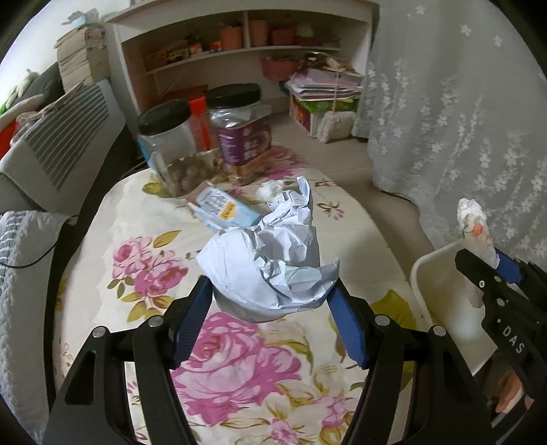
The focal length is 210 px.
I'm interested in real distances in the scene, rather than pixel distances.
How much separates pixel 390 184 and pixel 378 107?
0.319 metres

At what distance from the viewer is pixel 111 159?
698mm

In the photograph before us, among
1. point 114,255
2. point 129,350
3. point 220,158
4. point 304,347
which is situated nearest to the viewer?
point 129,350

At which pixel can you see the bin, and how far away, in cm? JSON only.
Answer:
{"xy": [441, 298], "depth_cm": 37.6}

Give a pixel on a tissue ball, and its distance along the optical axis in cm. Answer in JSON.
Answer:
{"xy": [270, 188], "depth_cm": 32.1}

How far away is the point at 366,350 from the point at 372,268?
23.8cm

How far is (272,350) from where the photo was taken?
215 mm

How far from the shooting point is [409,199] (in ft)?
2.192

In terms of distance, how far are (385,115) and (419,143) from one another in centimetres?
21.1

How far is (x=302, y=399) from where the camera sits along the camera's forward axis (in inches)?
6.86

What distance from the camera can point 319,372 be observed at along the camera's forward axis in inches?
7.66

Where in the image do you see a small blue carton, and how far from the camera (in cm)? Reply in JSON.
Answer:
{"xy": [226, 209], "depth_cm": 30.5}

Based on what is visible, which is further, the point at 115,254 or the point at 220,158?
the point at 220,158

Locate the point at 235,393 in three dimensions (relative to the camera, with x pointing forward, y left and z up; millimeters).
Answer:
(183, 39, -190)

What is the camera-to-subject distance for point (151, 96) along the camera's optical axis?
0.755 m

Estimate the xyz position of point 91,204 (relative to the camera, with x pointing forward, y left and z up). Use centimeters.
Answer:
(53.0, 61.5, 7.5)

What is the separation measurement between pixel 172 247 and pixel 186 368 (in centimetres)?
18.4

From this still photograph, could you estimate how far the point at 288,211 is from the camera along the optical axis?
0.404 ft

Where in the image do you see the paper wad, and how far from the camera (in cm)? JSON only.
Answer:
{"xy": [270, 260], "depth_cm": 9.2}

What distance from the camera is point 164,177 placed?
0.341 m

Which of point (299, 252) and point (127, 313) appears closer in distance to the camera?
point (299, 252)
